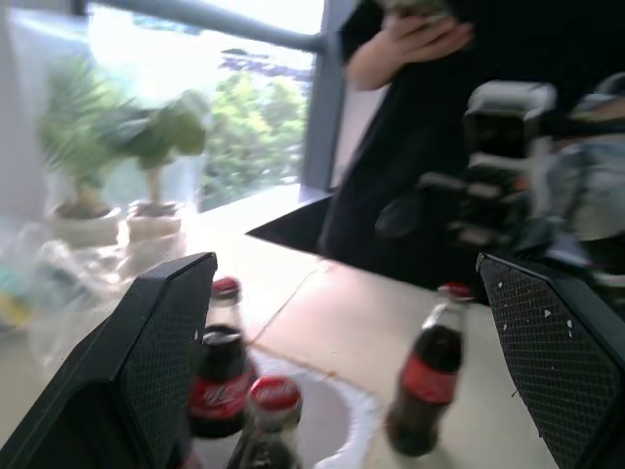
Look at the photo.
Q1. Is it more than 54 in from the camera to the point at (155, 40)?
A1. no

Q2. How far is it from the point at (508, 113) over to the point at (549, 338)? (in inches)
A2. 9.2 in

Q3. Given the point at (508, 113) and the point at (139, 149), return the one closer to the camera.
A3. the point at (508, 113)

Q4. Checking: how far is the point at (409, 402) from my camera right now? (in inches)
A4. 13.9 in

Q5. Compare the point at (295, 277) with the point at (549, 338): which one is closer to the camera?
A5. the point at (549, 338)

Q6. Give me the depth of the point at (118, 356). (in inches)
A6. 2.4 in

